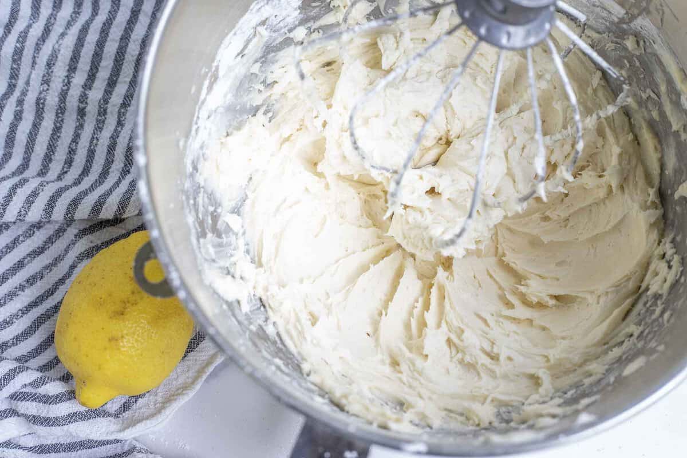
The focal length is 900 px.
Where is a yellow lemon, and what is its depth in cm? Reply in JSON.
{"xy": [118, 327], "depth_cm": 46.5}
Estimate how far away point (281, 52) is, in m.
0.49
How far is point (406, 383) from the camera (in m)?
0.46
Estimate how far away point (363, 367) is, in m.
0.46
